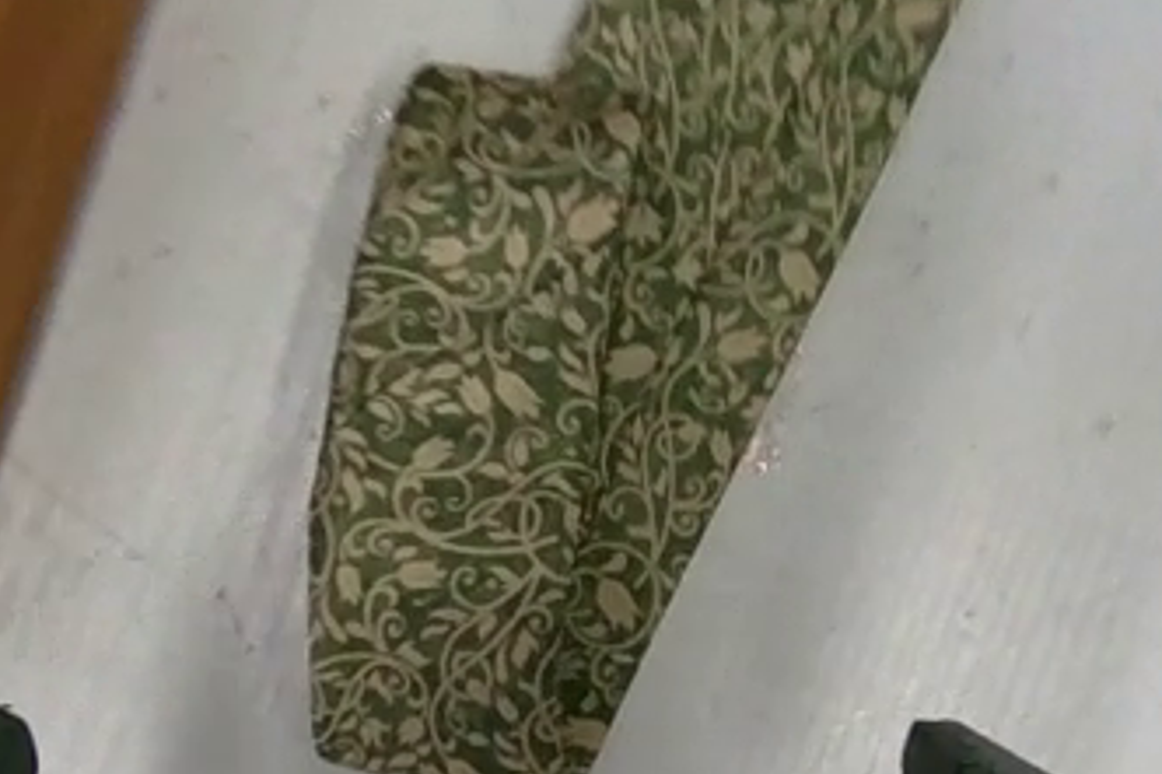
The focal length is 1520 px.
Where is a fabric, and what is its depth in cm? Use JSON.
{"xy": [621, 197], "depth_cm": 20.7}
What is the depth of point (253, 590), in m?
0.241
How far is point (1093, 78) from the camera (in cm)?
24.1
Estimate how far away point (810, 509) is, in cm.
24.1
